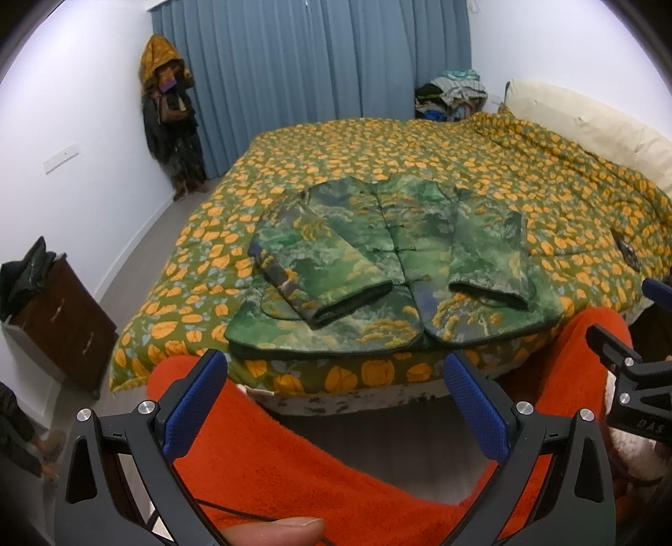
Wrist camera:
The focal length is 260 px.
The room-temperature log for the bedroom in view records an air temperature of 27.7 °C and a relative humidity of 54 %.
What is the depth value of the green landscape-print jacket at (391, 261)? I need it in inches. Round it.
It's about 17 inches away.

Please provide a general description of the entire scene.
The photograph shows a bedroom in which a green patterned jacket is laid out on a bed with a leaf-patterned cover. A long curtain hangs at the back, clothes hang in the corner, and a small brown cabinet stands on the left. Dark gripper arms with blue pads and bright orange fabric appear in the foreground.

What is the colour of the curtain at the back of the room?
The curtain is blue.

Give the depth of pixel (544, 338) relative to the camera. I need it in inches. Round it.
About 13 inches from the camera.

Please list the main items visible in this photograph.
Bed, patterned bedspread, jacket, curtain, hanging clothes, brown cabinet, gripper jaws, orange fabric

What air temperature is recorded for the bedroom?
27.7 °C

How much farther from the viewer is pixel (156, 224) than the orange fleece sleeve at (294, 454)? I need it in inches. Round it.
My estimate is 71 inches.

